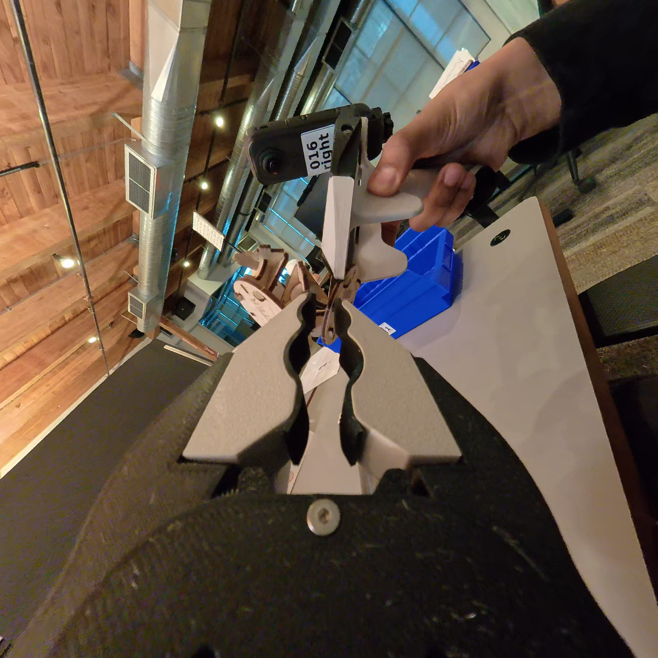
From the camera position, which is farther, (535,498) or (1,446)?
(1,446)

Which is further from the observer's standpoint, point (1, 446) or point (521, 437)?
point (1, 446)

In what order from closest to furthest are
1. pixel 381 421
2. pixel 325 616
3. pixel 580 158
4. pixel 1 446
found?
1. pixel 325 616
2. pixel 381 421
3. pixel 580 158
4. pixel 1 446

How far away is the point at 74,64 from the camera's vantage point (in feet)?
7.66

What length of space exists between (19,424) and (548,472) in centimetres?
722.3

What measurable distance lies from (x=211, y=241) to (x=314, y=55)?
3.93 m

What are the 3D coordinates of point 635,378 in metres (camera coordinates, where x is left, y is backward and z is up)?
(-0.250, -0.225, -0.040)

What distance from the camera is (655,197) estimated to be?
109.5 cm

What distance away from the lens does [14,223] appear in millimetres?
2764

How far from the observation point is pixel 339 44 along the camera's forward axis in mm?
4861

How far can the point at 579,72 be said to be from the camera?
17.9 cm

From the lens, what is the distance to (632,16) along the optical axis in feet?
0.55

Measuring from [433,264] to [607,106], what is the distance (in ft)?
1.34

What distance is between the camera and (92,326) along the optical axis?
4.83 m

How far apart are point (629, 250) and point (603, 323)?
3.813ft

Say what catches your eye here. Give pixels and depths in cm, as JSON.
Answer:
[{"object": "blue bin", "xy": [409, 295], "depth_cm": 45.7}, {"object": "counter", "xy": [498, 356], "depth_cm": 30.9}]

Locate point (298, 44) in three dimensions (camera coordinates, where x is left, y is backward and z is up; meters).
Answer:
(0.445, -4.049, 4.179)

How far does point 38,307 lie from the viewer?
3542 mm
